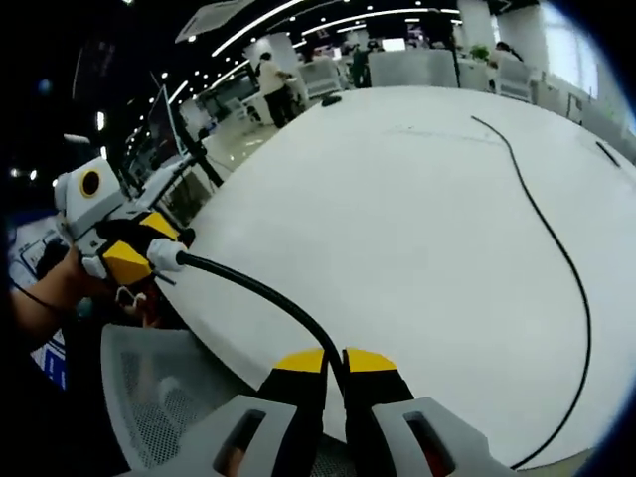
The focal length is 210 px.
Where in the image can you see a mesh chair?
[158,397]

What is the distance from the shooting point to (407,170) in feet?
1.110

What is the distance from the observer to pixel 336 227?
0.310m

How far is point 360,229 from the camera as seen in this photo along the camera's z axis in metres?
0.292

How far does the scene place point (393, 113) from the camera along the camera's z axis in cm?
52.7

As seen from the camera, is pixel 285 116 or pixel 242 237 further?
pixel 285 116

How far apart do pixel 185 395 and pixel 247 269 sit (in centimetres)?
21.7

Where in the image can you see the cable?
(269, 295)

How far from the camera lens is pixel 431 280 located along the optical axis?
8.37 inches

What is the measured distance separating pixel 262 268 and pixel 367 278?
15.9 centimetres

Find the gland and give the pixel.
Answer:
[164,257]

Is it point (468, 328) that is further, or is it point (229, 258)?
point (229, 258)

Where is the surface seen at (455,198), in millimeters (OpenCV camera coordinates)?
(193, -73, 268)

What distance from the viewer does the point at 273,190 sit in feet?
1.439

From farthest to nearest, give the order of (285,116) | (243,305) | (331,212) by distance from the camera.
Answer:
(285,116) → (331,212) → (243,305)

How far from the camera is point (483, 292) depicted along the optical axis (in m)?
0.179

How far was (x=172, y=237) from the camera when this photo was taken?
0.392 ft

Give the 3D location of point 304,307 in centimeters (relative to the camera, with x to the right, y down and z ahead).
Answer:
(-2.8, 7.3, 24.7)

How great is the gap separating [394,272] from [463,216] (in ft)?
0.437

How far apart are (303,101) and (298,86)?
12.67 inches
